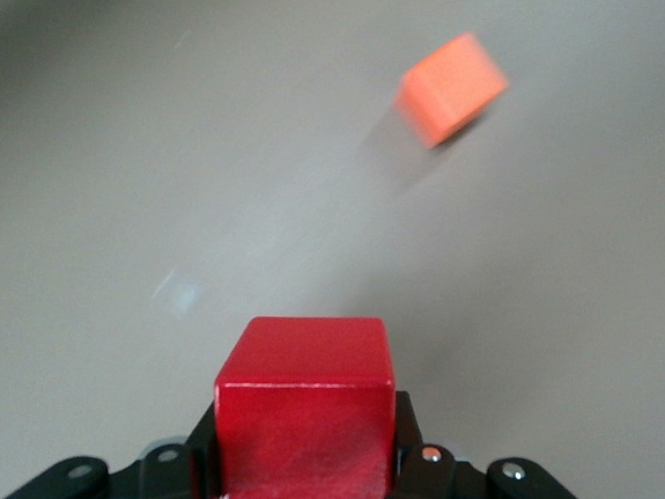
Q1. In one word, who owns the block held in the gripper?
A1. Unknown

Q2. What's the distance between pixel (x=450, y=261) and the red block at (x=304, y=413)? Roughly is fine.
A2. About 0.25 m apart.

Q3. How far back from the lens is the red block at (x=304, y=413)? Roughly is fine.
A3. Roughly 0.12 m from the viewpoint.

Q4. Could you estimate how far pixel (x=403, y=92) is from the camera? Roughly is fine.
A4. Its depth is about 0.33 m.

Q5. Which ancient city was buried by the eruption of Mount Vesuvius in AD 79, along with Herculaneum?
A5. Pompeii

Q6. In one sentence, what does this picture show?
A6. A black gripper holds a red block above a plain grey surface, with a blurry orange block lying further away.

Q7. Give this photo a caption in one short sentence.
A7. One block is gripped while another waits on the grey surface.

